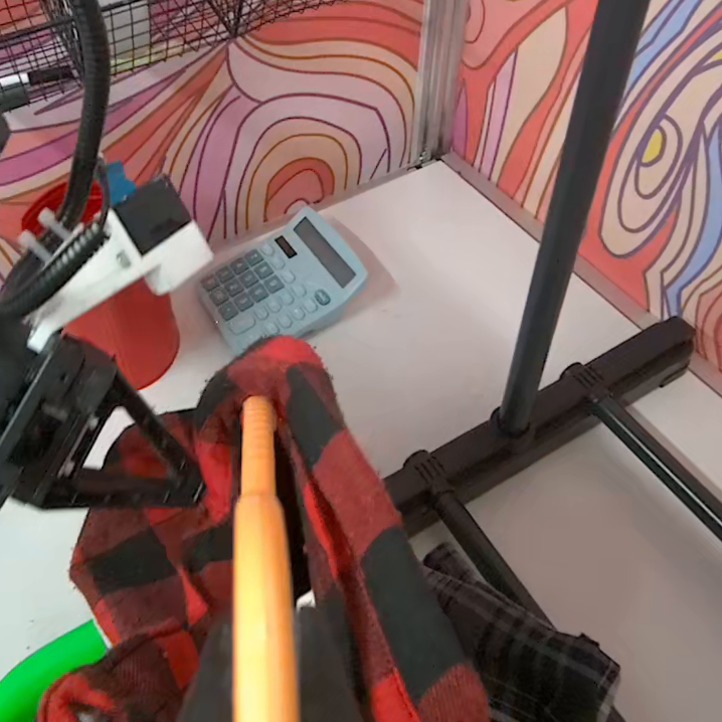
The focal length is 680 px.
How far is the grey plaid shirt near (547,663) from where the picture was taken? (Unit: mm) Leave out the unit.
80
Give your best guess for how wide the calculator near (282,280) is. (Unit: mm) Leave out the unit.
150
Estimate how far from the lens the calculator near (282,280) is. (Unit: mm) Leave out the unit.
669
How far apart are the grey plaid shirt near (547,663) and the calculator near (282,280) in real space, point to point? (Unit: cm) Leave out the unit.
59.0
